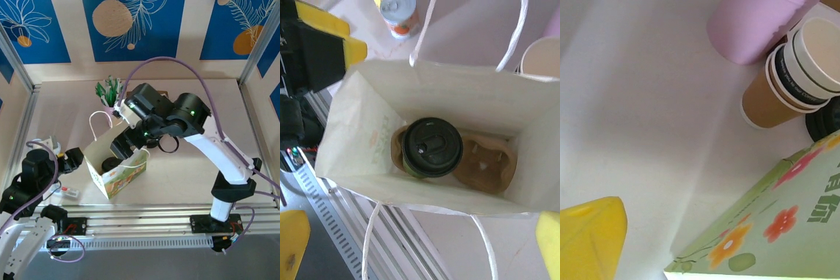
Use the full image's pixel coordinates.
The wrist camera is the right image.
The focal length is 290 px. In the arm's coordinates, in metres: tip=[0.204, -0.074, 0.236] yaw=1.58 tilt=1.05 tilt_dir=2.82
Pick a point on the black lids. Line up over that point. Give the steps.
Black lids: at (833, 118)
Where the gripper would land: (621, 248)
Gap right in the picture ≈ 0.261 m
Gap up in the picture ≈ 0.175 m
Picture right, in the arm's axes = (cos(yaw), sin(yaw)) = (cos(1.58), sin(1.58)) = (-0.009, 1.000)
Picture up, in the arm's axes = (-sin(yaw), cos(yaw)) = (-1.000, -0.009)
Move = gap right × picture right + gap up × picture up = 0.261 × (-0.009, 1.000) + 0.175 × (-1.000, -0.009) = (-0.177, 0.259) m
New position = tip + move = (0.204, -0.074) + (-0.177, 0.259) = (0.027, 0.185) m
Length of the move = √((-0.177)² + 0.259²) = 0.314 m
Lined up before the move (within 0.02 m)? 0.314 ≥ 0.02, so no
